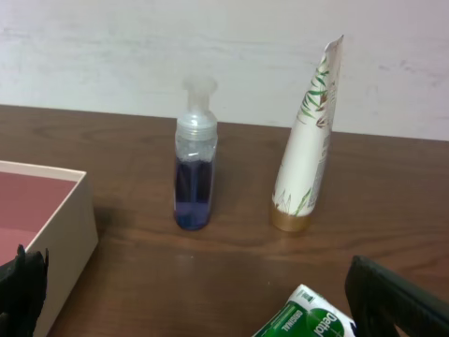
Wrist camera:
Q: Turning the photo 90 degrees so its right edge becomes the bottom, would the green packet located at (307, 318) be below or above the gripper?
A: below
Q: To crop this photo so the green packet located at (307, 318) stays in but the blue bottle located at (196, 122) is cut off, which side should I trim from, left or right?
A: left
